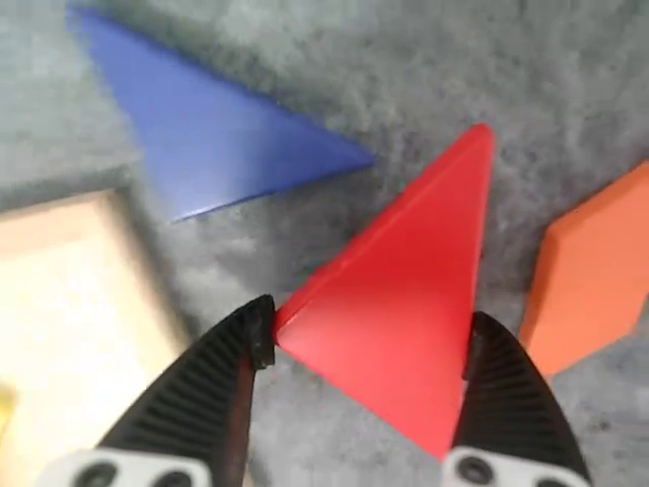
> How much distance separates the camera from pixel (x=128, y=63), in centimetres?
Roughly 9.5 centimetres.
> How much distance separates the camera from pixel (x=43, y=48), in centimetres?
Roughly 10.8 centimetres.
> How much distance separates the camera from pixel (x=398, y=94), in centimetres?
Roughly 10.8 centimetres.
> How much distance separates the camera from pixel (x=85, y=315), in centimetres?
Roughly 13.7 centimetres.
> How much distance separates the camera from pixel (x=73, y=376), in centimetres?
Roughly 14.8 centimetres.
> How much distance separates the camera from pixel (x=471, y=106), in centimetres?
Roughly 10.8 centimetres.
